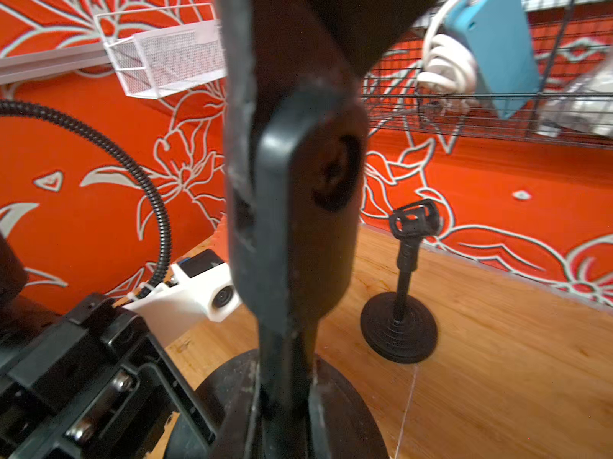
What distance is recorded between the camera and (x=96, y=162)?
1.601 feet

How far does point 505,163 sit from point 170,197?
2.275ft

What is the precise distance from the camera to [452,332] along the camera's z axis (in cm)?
42.2

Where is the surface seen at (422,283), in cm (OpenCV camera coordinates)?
(21.3, 9.3, 50.2)

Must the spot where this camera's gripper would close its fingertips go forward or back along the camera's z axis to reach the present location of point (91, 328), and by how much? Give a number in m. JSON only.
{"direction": "forward", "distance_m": 0.026}

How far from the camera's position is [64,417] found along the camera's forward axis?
0.349 ft

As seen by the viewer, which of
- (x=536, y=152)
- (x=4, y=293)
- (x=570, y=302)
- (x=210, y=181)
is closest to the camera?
(x=4, y=293)

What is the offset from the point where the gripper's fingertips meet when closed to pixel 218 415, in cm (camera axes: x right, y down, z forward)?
(-3.6, 3.7, 2.9)

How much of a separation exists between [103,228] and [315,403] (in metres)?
0.646

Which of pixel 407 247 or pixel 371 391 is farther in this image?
pixel 371 391

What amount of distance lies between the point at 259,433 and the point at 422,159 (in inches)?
21.51

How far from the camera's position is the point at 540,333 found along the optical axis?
1.350 feet

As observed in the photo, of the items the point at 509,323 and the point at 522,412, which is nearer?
the point at 522,412

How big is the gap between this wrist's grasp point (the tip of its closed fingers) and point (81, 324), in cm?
10.6

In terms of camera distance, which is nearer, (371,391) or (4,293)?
(4,293)

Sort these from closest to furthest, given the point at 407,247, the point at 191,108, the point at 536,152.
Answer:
the point at 407,247
the point at 536,152
the point at 191,108

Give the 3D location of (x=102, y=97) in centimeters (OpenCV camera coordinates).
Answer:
(-40.0, -24.2, 46.7)

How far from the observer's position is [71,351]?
11.0cm

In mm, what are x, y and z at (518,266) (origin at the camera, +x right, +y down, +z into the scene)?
(387, 63, 509)

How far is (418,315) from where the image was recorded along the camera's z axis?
1.406 feet

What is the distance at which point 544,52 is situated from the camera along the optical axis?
33.6 cm

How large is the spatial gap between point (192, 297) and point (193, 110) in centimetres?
57.3

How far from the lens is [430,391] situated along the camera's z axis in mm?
363

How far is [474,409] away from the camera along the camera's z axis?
34.5cm

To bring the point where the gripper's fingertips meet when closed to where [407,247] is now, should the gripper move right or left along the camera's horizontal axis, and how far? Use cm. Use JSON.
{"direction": "right", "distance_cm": 13.2}

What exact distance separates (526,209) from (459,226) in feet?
0.347

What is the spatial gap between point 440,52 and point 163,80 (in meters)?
0.419
